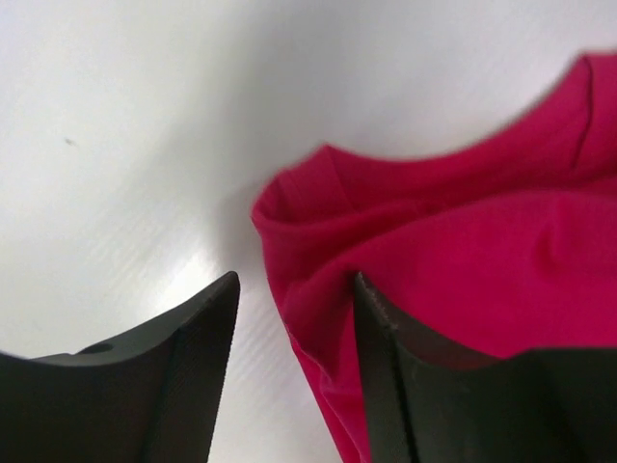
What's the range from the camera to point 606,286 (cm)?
18.2cm.
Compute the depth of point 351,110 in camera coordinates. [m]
0.178m.
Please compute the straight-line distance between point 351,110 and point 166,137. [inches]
3.4in.
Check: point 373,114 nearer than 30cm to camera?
Yes.
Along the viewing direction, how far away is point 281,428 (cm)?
21.4cm.
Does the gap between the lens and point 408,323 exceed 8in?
No.
